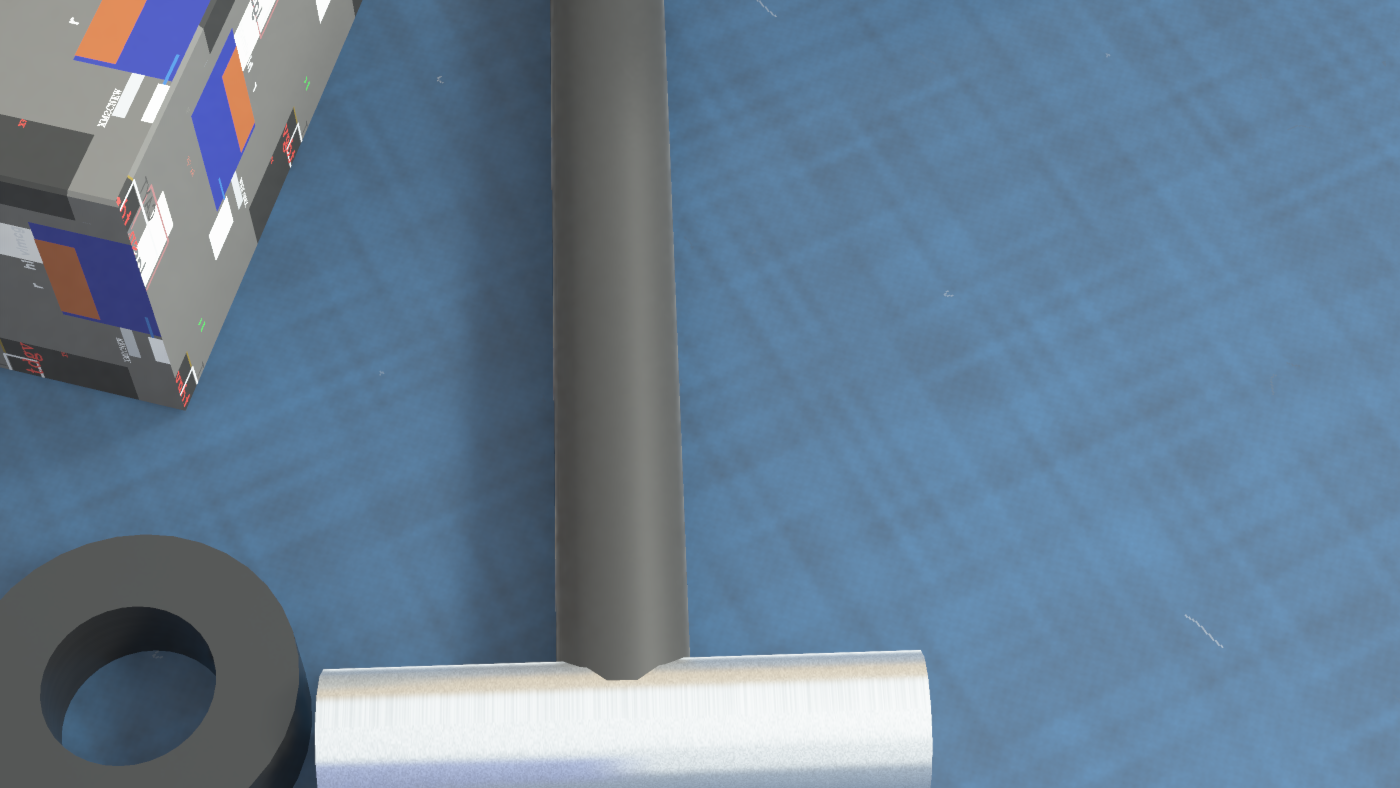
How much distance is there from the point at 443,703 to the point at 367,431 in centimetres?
8.0

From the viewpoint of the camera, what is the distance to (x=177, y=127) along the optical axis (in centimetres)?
47.5

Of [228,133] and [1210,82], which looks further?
[1210,82]

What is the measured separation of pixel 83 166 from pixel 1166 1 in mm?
250

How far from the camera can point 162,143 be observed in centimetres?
46.9

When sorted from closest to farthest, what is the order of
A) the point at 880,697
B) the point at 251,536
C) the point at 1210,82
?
the point at 880,697 < the point at 251,536 < the point at 1210,82

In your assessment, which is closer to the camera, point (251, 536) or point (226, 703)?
point (226, 703)

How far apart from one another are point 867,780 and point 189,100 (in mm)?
179

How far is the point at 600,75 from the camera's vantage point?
53.0 centimetres

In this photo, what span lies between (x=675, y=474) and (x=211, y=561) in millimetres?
89

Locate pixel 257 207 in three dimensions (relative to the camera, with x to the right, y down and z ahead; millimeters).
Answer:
(-93, -39, 531)

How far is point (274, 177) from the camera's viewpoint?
538mm

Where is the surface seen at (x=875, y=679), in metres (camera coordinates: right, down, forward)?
(0.032, 0.051, 0.457)

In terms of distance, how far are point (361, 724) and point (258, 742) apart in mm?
21

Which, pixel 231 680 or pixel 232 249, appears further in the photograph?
pixel 232 249

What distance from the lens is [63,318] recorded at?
0.496m

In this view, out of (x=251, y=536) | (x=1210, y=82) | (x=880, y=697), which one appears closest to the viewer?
(x=880, y=697)

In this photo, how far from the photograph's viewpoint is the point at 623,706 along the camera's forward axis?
0.454m

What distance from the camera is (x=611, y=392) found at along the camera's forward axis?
0.489 m

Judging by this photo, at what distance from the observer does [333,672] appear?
463 millimetres

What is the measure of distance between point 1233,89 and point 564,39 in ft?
0.487

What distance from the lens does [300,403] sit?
0.517 meters

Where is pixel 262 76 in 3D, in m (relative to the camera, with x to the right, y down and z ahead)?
(-0.089, -0.065, 0.516)
